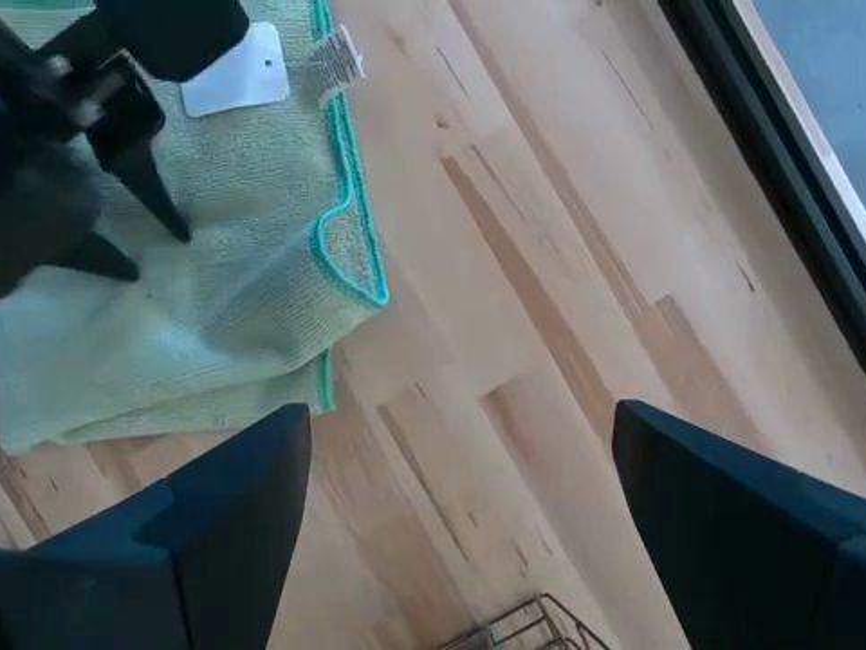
Laterally, the white tag at x=244, y=80 lies away from the gripper tips by 3.6 in to the left.
Along the tool axis, the white tag at x=244, y=80 sits beyond the tool tip by 8.5 in.
